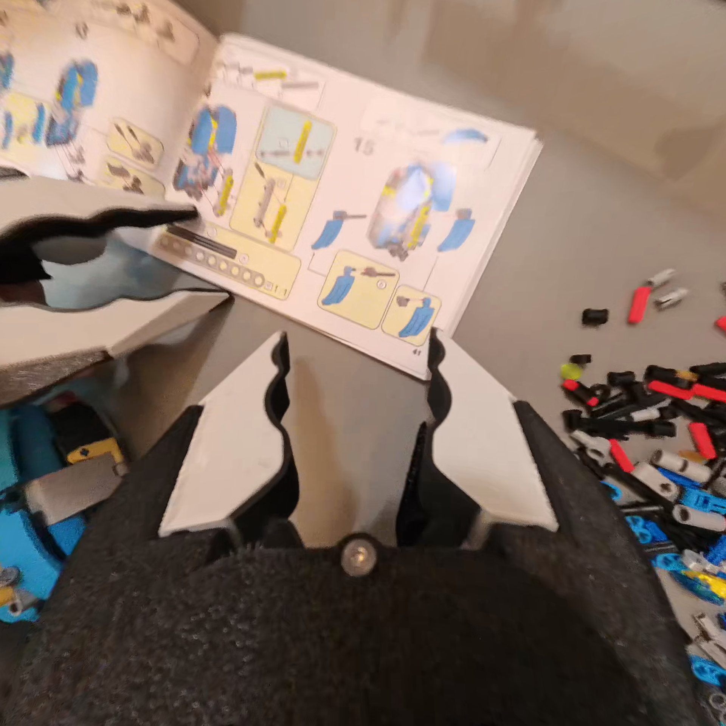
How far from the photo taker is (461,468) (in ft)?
0.233

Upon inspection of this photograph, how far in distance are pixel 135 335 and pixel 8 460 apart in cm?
8.4

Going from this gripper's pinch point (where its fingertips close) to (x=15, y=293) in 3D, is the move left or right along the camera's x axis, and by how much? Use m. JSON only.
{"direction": "left", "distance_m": 0.171}

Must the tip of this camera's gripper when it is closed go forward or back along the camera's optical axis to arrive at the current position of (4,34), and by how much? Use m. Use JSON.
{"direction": "forward", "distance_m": 0.049}

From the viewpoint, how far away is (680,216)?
137mm

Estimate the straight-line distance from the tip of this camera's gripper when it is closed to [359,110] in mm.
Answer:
116

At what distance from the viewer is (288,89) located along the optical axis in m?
0.158

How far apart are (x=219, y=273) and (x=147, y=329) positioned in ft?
0.167

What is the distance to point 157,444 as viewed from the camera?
0.077 m

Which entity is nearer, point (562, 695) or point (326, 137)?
point (562, 695)

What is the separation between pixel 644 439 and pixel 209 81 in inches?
11.41

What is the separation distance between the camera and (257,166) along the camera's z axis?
0.536 ft

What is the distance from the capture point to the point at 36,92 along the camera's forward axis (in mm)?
190

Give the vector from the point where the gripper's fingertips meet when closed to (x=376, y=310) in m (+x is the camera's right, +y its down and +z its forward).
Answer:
(0.008, -0.013, 0.010)

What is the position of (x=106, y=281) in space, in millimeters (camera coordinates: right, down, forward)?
(-166, -53, 197)

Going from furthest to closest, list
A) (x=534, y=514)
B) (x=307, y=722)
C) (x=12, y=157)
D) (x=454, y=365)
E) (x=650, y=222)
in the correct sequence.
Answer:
(x=12, y=157), (x=650, y=222), (x=454, y=365), (x=534, y=514), (x=307, y=722)

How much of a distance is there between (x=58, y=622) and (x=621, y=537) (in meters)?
0.097

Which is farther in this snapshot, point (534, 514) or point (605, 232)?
point (605, 232)

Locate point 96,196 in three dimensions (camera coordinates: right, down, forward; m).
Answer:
(-0.125, -0.078, 0.143)

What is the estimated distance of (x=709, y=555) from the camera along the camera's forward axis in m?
0.132

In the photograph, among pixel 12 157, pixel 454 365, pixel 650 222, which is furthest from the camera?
pixel 12 157

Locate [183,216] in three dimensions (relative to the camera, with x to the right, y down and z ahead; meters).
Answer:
(-0.099, -0.081, 0.168)

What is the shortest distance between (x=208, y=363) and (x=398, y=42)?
203 mm

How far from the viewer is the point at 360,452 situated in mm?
169

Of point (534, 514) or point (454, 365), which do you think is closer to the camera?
point (534, 514)

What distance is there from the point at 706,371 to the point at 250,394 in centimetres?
18.9

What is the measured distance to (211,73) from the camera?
16.9 centimetres
